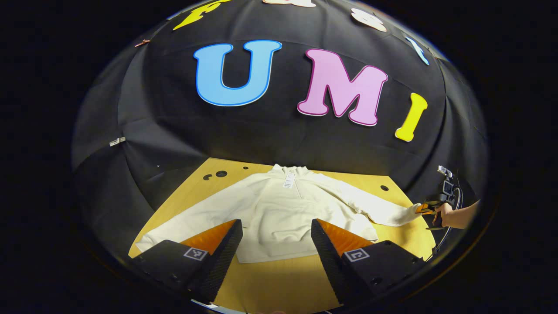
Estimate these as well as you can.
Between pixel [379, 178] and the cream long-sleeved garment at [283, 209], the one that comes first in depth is the cream long-sleeved garment at [283, 209].
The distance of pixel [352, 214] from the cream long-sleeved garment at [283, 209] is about 0.261 m.
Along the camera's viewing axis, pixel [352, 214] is 0.428 m out.
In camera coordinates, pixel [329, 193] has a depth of 0.582 m.
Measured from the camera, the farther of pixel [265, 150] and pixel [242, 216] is pixel [265, 150].
